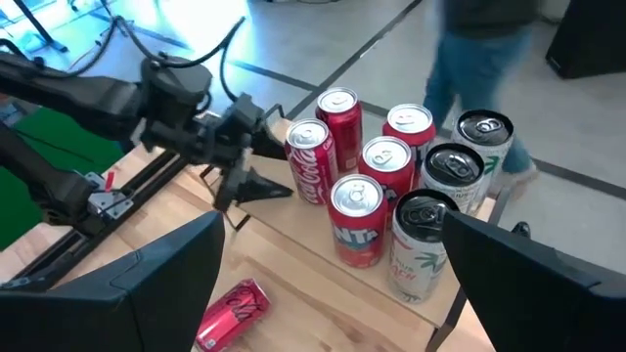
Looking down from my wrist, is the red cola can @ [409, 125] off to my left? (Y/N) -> N
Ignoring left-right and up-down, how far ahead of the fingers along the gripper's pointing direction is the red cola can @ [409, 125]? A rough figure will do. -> 11 inches
